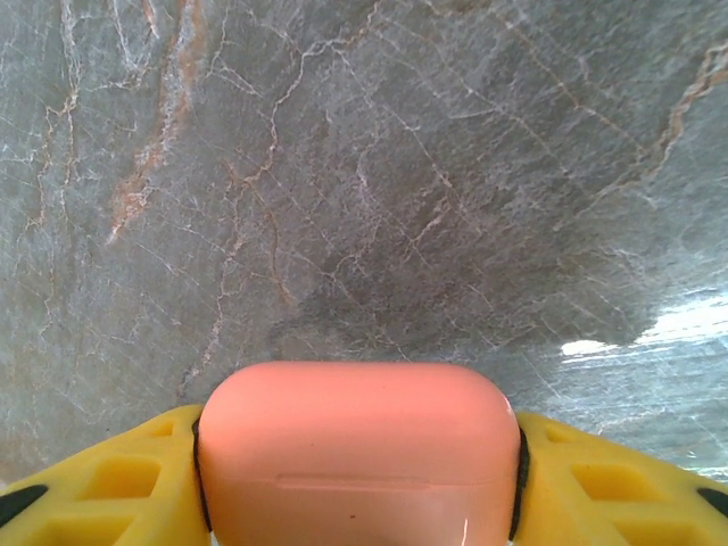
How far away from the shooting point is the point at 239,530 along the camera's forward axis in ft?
0.211

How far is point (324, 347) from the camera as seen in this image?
13.7 centimetres

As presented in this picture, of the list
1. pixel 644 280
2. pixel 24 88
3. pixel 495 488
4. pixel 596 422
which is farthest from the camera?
pixel 24 88

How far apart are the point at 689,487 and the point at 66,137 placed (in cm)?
17.8

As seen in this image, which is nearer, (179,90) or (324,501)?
(324,501)

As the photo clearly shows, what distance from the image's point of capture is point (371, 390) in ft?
0.238

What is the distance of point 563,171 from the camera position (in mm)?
86

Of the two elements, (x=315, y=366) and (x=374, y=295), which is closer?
(x=315, y=366)

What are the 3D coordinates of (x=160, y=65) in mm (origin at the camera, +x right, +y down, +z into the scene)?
(-53, -52, 113)

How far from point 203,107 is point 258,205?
28mm

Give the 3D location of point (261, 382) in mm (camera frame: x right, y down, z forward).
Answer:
(-18, 19, 75)

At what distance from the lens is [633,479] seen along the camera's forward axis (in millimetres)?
66

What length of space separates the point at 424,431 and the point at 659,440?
2.86 inches

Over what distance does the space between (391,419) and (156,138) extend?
0.342 ft

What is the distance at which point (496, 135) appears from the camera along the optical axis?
89 millimetres

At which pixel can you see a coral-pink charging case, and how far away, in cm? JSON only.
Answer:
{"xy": [358, 449], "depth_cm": 6.9}

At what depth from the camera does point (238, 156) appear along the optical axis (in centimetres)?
11.7

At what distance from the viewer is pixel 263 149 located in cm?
11.2
